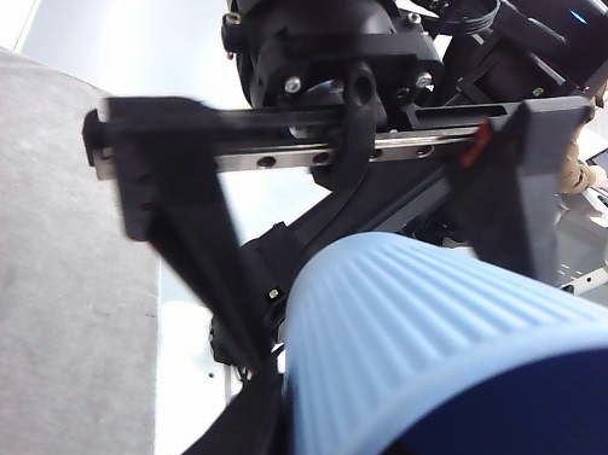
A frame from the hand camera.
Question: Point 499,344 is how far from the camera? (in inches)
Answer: 2.9 inches

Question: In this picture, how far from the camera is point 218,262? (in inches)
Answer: 7.4 inches

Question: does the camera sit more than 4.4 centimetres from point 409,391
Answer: Yes

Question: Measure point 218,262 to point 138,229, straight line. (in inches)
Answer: 1.2 inches

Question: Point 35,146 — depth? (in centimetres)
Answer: 61.8 centimetres

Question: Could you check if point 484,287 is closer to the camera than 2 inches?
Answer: No

